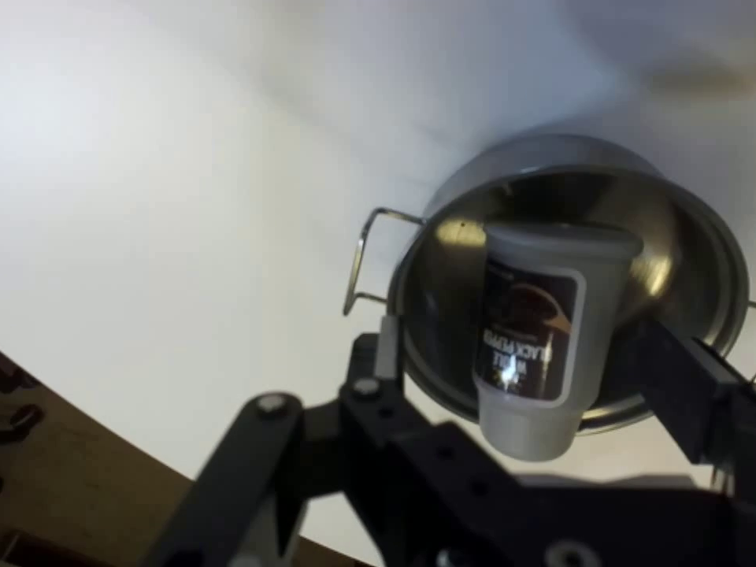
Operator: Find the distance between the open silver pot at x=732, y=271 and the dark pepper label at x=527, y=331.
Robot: approx. 5.5 cm
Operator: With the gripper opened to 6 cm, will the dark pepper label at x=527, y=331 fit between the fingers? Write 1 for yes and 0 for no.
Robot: 1
